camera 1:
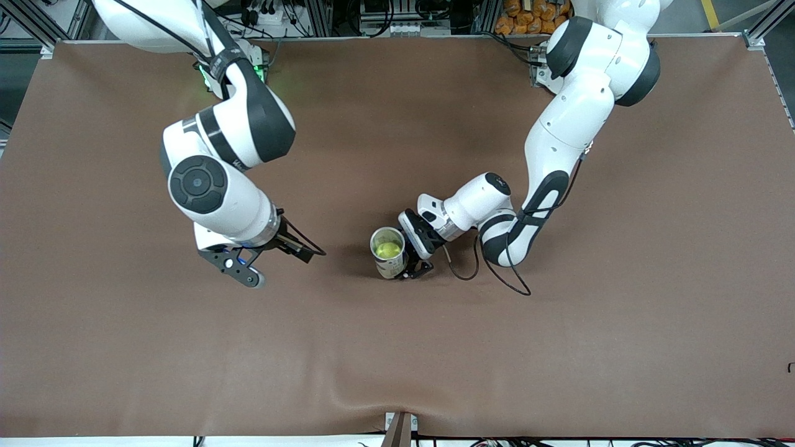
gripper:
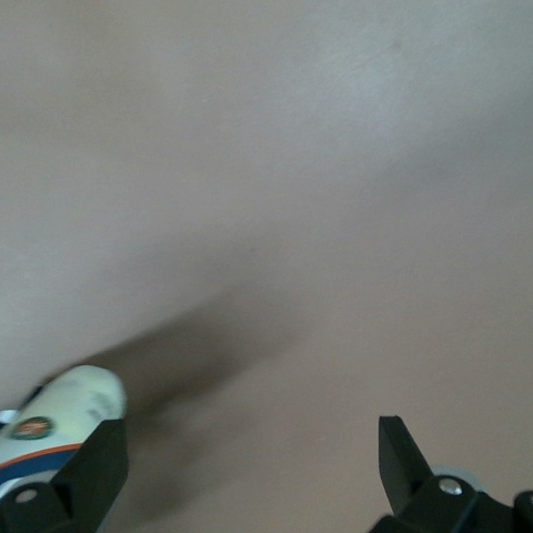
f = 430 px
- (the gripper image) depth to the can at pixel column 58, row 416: 32 centimetres
